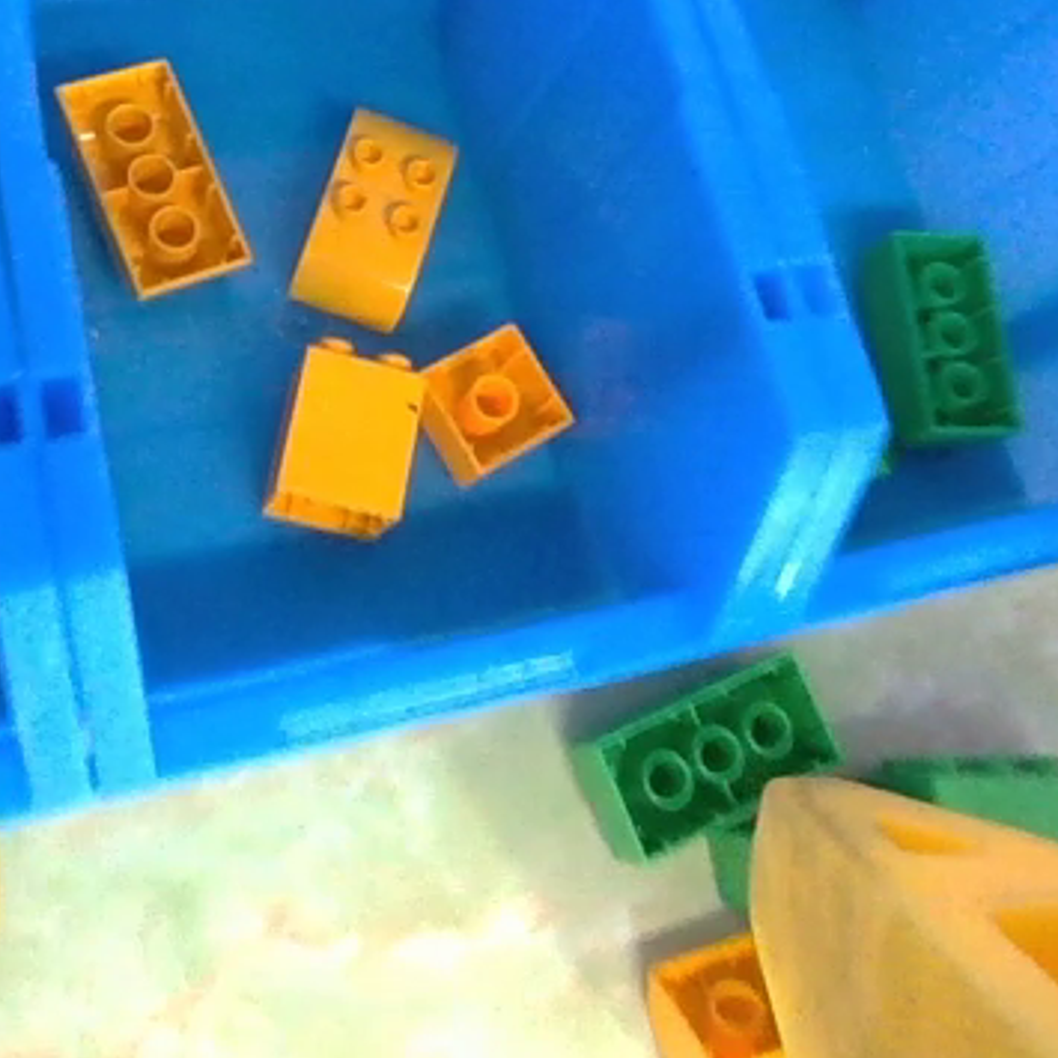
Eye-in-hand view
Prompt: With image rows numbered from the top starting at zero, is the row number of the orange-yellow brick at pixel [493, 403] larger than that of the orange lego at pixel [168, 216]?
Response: Yes

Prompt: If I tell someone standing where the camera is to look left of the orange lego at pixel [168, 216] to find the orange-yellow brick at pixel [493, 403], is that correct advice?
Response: No

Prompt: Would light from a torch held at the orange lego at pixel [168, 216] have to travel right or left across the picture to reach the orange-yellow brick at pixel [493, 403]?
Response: Right

